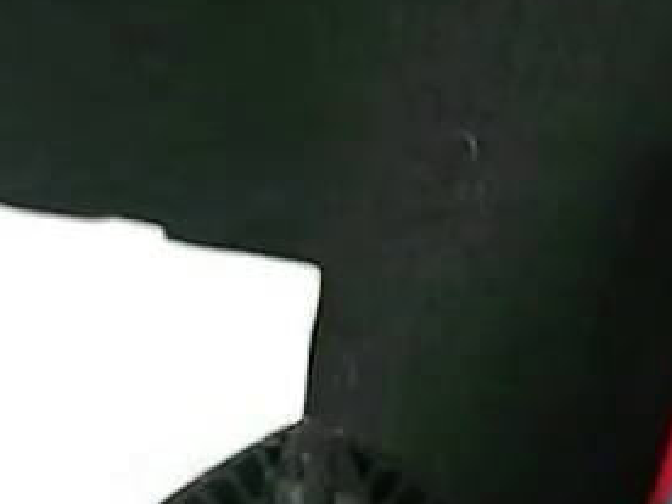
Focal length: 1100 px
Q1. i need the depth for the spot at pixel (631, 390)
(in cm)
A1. roughly 14.7 centimeters

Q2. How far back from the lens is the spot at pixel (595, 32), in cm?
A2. roughly 14.0 centimeters

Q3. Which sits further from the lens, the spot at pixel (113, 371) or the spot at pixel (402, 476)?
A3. the spot at pixel (113, 371)

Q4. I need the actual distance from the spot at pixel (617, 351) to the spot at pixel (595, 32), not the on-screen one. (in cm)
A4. roughly 4.2 centimeters

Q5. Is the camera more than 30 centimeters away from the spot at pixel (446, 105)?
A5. no

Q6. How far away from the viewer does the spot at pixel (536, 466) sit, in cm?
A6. roughly 14.8 centimeters

